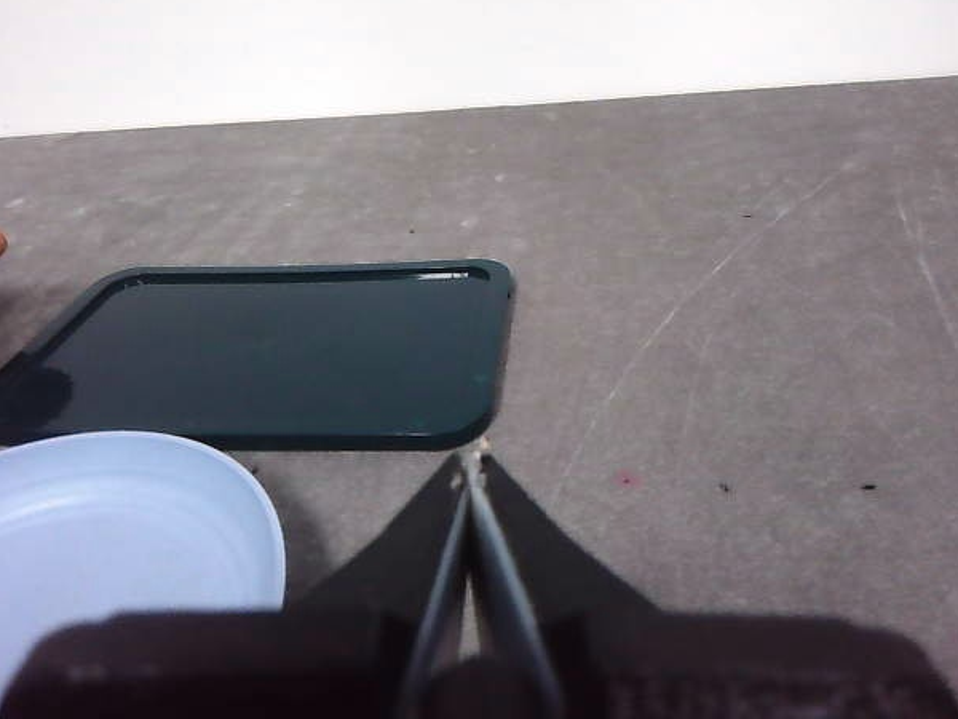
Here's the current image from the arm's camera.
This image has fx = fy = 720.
Q: The black tray near (x=366, y=355): left or right of the hand?
(1) left
(2) right
A: 1
Q: In the wrist cam, what up/down offset separates the end effector's pointing axis from the plate near (x=79, y=528)?
(1) up: 10.8 centimetres
(2) down: 10.8 centimetres
A: 2
Q: Operator question: is the plate near (x=79, y=528) to the gripper's left in this view?
(1) Yes
(2) No
A: 1
Q: Please estimate how far the black tray near (x=366, y=355) lies ahead of the gripper tips along its pointing axis.
(1) 23.8 centimetres
(2) 13.3 centimetres
A: 1
Q: Along the gripper's forward direction, how far do the fingertips have left to the plate near (x=79, y=528)?
(1) 14.2 centimetres
(2) 28.3 centimetres
A: 1
